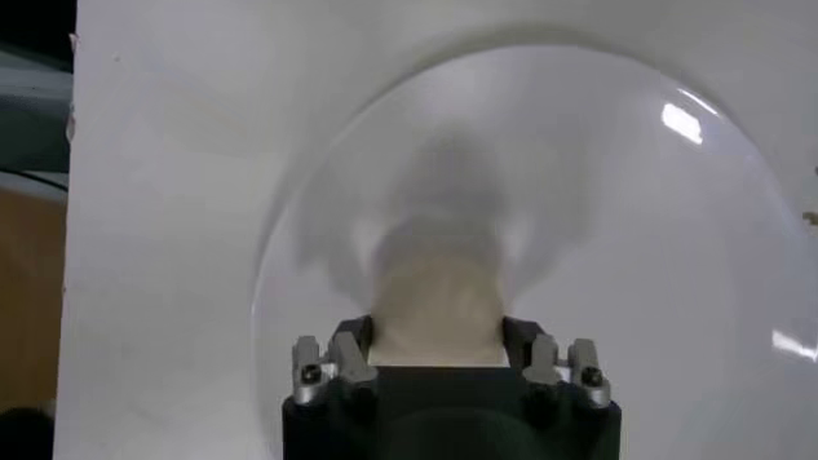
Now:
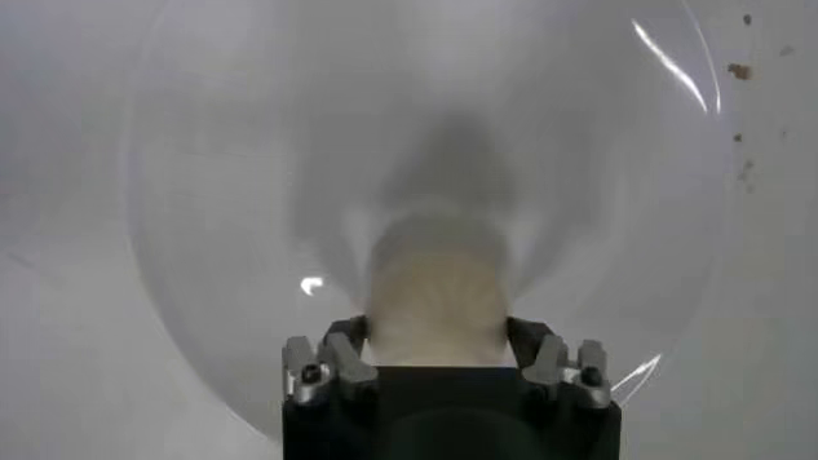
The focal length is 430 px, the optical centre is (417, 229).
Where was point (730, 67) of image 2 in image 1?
[805, 215]
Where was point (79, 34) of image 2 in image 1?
[202, 202]
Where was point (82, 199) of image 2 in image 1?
[195, 355]
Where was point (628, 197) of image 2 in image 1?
[716, 344]
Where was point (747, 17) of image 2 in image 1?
out of view
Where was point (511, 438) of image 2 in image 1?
on the gripper
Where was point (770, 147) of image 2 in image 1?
out of view
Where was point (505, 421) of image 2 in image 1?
on the gripper
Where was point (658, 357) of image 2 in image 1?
out of view
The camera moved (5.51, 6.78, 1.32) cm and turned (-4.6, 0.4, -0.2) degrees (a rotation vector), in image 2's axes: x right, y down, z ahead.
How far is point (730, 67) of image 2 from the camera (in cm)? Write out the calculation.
Same point in image 1: (805, 215)
Lens distortion: small
With the camera's turn undone = (805, 215) rotated by (4.6, -0.4, 0.2) degrees = (802, 182)
Shift in y = 182 - 67 = 115 px
Pixels from centre = 182 - 229 = -47 px
Depth = (focal length * move down - pixels from centre * move ahead) / shift = (430 * 6.78 - (-47) * 1.32) / 115 = (2915.4 - (-62.04)) / 115 = 2977.44 / 115 = 25.9 cm
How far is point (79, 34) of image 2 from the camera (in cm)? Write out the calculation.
Same point in image 1: (202, 202)
Lens distortion: small
With the camera's turn undone = (202, 202) rotated by (4.6, -0.4, 0.2) degrees = (197, 166)
Shift in y = 166 - 34 = 132 px
Pixels from centre = 166 - 229 = -63 px
Depth = (focal length * move down - pixels from centre * move ahead) / shift = (430 * 6.78 - (-63) * 1.32) / 132 = (2915.4 - (-83.16)) / 132 = 2998.56 / 132 = 22.7 cm
